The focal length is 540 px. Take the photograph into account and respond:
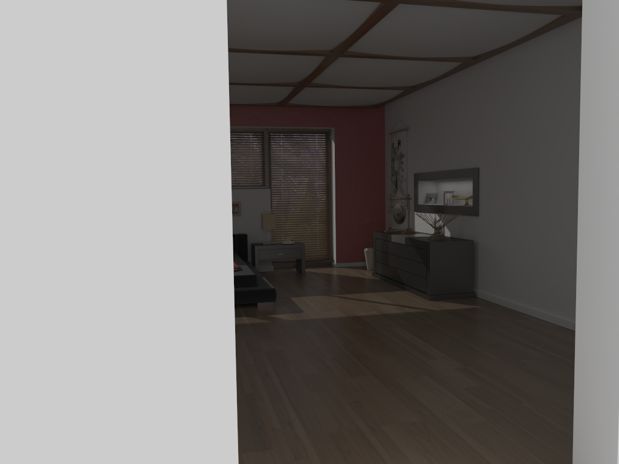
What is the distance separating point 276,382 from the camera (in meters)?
3.22

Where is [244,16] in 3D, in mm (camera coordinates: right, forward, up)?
(-442, 3643, 1469)

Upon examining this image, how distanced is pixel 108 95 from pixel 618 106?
1489 millimetres

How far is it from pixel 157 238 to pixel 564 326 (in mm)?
3988

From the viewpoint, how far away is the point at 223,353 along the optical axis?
140 cm

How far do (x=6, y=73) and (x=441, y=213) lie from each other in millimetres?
5664

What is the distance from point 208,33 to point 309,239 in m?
6.91

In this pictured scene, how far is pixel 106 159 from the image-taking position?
4.26ft

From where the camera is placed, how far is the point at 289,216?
812cm

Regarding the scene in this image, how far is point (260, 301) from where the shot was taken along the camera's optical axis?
17.5 ft

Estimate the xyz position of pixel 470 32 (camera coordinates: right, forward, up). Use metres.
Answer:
(1.23, 4.08, 1.52)

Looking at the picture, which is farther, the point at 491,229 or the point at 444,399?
the point at 491,229

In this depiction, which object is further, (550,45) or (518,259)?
(518,259)

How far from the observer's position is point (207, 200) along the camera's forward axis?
1.36 meters

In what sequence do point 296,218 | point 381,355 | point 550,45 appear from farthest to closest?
point 296,218 > point 550,45 > point 381,355

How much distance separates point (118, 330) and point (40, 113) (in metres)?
0.55

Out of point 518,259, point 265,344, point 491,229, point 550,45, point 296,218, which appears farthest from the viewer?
point 296,218

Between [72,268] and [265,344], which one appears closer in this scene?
[72,268]

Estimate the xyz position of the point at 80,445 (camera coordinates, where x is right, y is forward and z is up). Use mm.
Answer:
(-570, 1331, -531)

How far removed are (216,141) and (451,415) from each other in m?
2.01

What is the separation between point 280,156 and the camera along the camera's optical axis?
26.3ft

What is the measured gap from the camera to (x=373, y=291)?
611cm

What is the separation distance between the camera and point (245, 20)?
12.2ft
